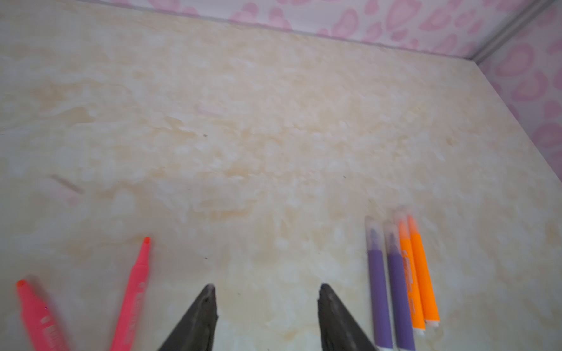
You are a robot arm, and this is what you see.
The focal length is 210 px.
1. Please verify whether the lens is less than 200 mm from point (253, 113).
No
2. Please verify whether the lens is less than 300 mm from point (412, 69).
No
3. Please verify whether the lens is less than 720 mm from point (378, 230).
Yes
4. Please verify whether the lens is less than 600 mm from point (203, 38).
Yes
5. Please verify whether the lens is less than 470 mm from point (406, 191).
Yes
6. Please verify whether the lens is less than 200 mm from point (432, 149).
No
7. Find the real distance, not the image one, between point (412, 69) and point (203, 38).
453 mm
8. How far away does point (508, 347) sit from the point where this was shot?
284 mm
